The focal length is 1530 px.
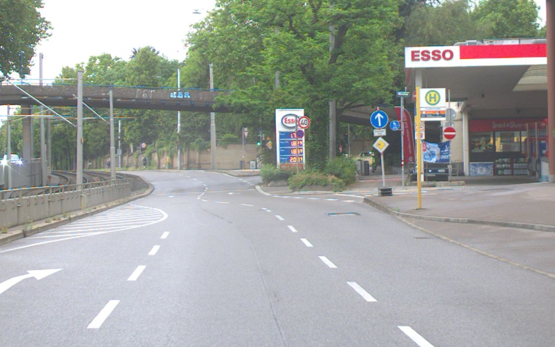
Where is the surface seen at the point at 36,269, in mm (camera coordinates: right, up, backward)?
(-3543, -1410, -22503)

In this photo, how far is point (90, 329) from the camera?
47.8ft

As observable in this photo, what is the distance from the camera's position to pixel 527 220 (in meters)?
35.6

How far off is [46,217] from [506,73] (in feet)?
137

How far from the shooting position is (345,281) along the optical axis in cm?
2099

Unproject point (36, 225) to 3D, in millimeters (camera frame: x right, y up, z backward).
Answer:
(-5218, -1123, -33135)

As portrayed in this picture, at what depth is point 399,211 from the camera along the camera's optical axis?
43.5m

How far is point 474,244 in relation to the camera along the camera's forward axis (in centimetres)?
3049

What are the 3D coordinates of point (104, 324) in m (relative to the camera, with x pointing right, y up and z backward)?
(-1.69, -1.46, -14.91)

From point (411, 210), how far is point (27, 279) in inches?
910

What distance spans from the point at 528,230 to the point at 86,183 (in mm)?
19946

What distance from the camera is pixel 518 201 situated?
42.0m

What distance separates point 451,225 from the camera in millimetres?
36703

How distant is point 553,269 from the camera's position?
2368 cm

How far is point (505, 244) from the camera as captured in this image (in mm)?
29755
